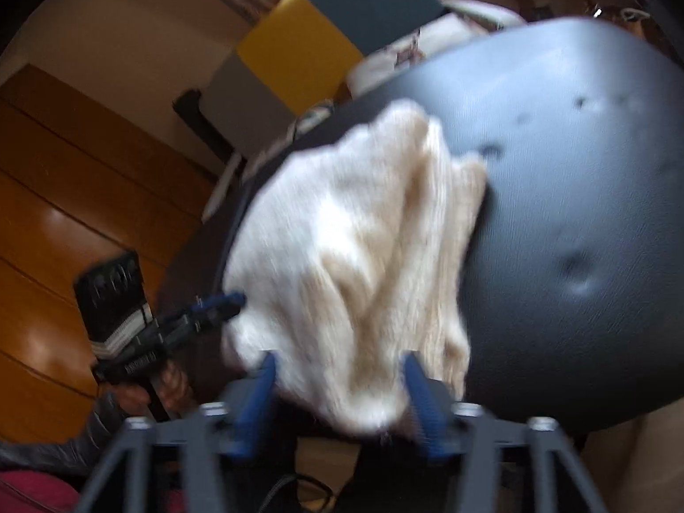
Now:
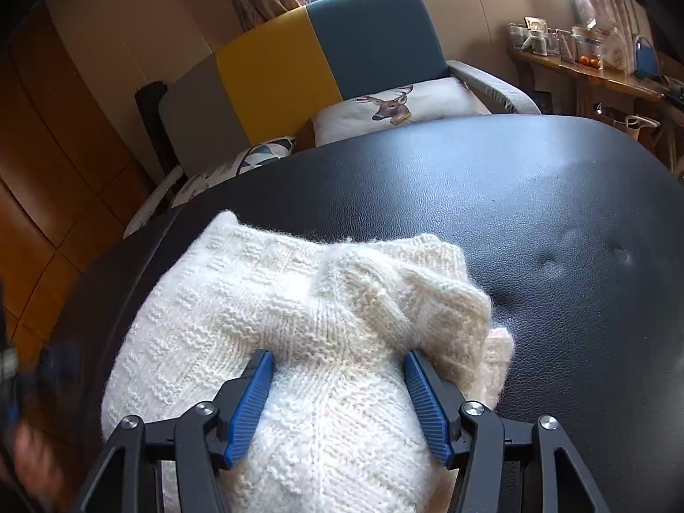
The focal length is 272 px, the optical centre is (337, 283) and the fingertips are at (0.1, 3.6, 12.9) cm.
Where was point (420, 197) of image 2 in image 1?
[447, 106]
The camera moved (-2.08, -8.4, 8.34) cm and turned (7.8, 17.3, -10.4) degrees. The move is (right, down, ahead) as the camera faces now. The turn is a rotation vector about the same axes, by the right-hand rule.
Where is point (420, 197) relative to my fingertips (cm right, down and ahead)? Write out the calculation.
In image 1: (447, 106)
Lens distortion: too large to triangulate
Estimated depth ~ 24.2 cm
Right of the camera ~ 7.9 cm
Down from the camera ~ -8.2 cm
Offset = (right, down, depth) - fingertips = (7.9, -8.2, 24.2) - (0.1, 3.6, 12.9) = (7.8, -11.8, 11.3) cm
Would the fingertips close on that exact spot? no
